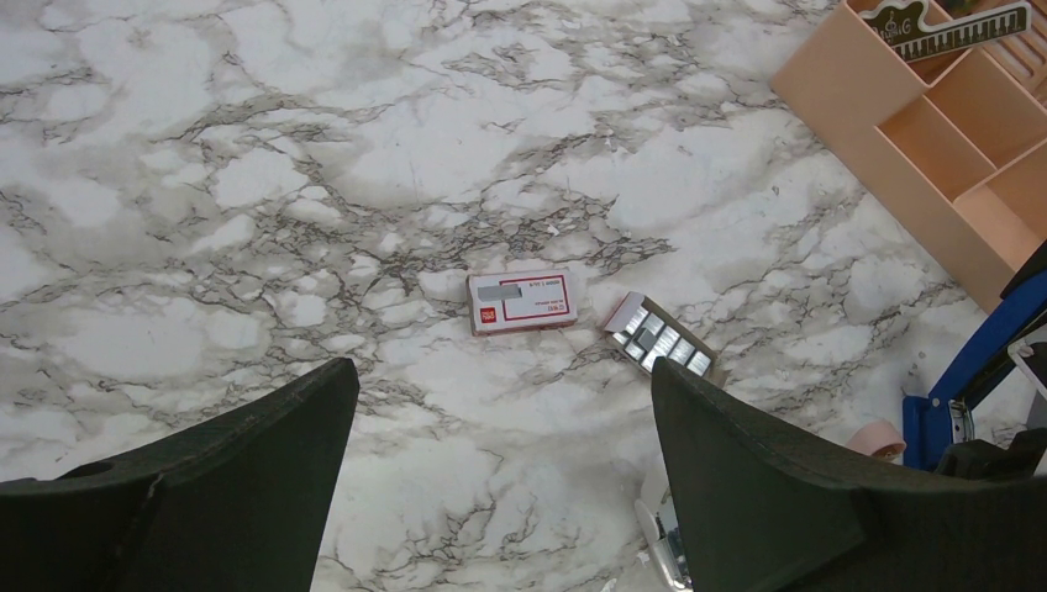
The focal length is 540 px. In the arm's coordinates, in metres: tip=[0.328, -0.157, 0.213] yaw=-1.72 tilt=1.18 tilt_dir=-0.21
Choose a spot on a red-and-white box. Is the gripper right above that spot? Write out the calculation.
Red-and-white box: pixel (521, 301)
Where the gripper would land: (461, 424)
Error right in the image ≈ 0.035 m
Error up in the image ≈ 0.076 m
Image right, in the arm's axes = (cos(yaw), sin(yaw)) = (cos(-1.72), sin(-1.72)) = (-0.149, -0.989)
Image up, in the arm's axes = (-sin(yaw), cos(yaw)) = (0.989, -0.149)
Move = error right · image right + error up · image up = 0.035 · (-0.149, -0.989) + 0.076 · (0.989, -0.149) = (0.070, -0.046) m
Target = tip + move = (0.328, -0.157) + (0.070, -0.046) = (0.398, -0.203) m
Distance to move = √(0.070² + (-0.046)²) = 0.084 m
Lined up (within 0.02 m)? 0.084 ≥ 0.02, so no
